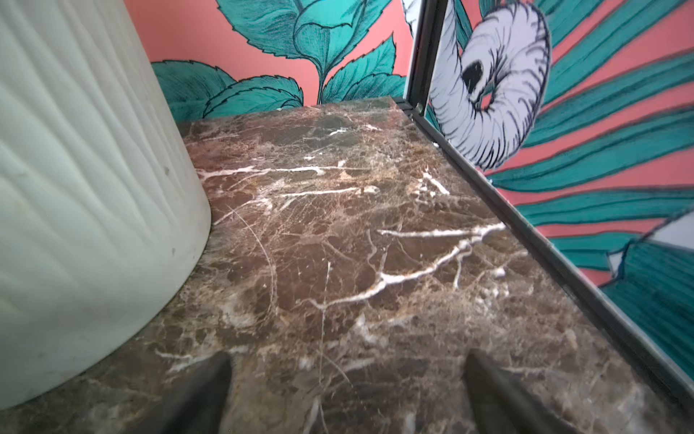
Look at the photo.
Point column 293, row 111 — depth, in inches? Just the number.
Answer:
15.3
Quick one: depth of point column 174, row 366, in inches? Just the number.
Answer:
6.0
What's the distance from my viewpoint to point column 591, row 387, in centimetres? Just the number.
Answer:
14.3
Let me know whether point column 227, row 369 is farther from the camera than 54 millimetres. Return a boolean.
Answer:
True
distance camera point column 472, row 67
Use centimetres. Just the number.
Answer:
34.1
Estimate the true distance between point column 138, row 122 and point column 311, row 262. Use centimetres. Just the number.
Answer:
13.9
